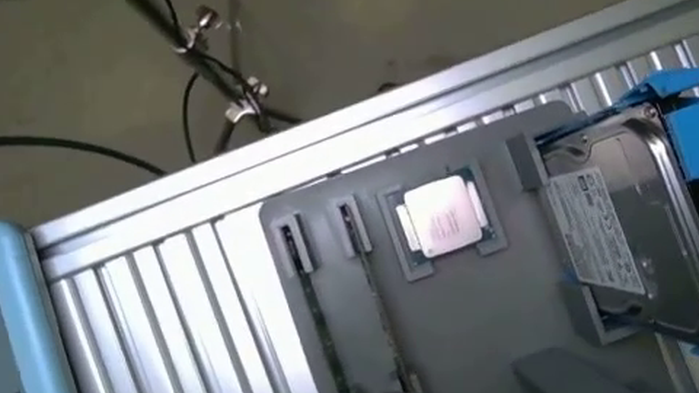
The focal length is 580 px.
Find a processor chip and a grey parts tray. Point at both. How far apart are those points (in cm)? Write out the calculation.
Processor chip: pixel (443, 213), depth ~ 34.3 cm
Grey parts tray: pixel (472, 309), depth ~ 35.2 cm
Gap across the image ~ 6.3 cm
Depth gap = 35.2 - 34.3 = 0.9 cm
Total distance = sqrt(gap across the image**2 + depth gap**2) = sqrt(6.3**2 + 0.9**2) = 6.4 cm
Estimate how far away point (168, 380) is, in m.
0.36
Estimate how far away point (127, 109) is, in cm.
122.4
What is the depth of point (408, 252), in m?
0.35
